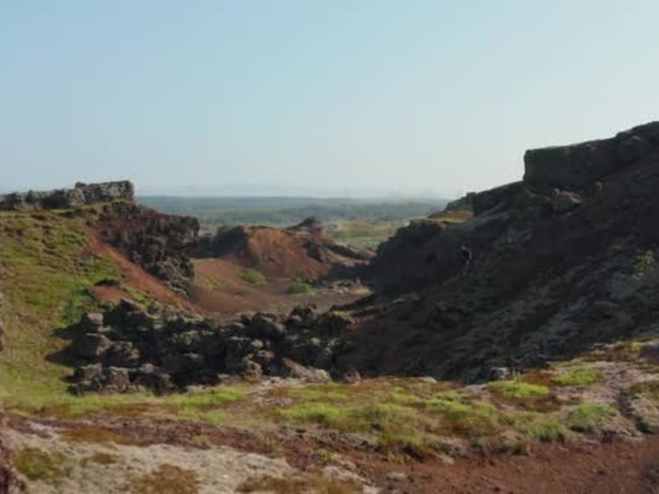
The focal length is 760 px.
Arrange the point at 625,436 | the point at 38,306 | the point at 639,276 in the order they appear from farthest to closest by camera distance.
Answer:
1. the point at 38,306
2. the point at 639,276
3. the point at 625,436

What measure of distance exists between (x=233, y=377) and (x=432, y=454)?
21.7 metres

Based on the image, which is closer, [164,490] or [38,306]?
[164,490]

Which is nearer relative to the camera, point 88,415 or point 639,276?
point 88,415

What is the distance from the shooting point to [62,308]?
76.5m

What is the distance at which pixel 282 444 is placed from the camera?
29.1m

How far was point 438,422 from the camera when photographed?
32.4 m

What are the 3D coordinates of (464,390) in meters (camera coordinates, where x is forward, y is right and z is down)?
(37.88, 6.75, 7.18)

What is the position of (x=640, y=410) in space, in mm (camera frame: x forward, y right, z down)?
(35501, 14671, 7728)

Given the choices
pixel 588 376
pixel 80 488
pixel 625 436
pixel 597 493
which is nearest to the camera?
pixel 80 488

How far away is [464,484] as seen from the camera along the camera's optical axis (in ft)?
91.1

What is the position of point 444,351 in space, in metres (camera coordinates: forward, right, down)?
(65.24, 9.88, 9.01)

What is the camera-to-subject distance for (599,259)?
72416 millimetres

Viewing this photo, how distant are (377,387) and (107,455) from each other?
682 inches

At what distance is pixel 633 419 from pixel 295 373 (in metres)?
24.3

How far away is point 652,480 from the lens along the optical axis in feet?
96.7

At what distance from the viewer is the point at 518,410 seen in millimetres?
34611

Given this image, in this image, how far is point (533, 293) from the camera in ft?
237

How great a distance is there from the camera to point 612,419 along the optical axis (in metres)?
34.5

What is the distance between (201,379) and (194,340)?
6.71 m

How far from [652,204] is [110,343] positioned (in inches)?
2187

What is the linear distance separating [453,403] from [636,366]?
1369 centimetres

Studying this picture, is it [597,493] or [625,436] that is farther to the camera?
[625,436]
